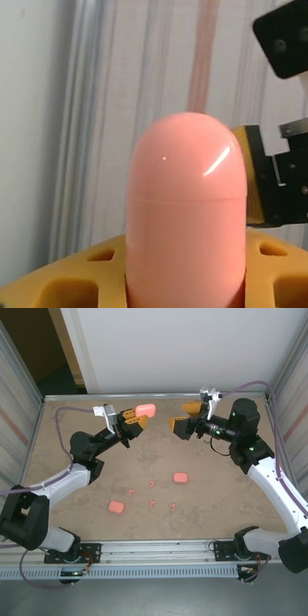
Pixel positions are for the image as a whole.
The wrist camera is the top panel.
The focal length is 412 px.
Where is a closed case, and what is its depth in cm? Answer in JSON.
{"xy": [185, 243], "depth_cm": 6.2}
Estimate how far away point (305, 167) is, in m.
0.246
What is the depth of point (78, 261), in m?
0.075
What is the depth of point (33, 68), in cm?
80.2
